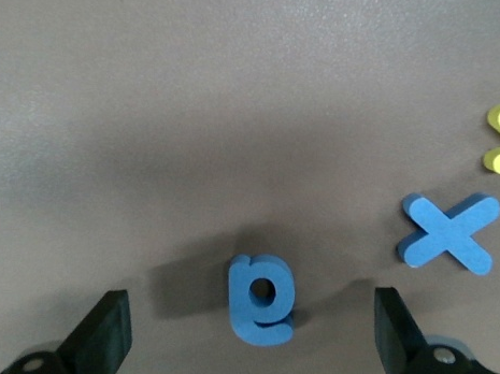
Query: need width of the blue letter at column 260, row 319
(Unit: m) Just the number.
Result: 0.023
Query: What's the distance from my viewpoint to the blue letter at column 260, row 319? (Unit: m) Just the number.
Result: 0.149
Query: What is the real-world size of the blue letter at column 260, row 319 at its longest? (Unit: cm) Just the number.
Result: 3.4
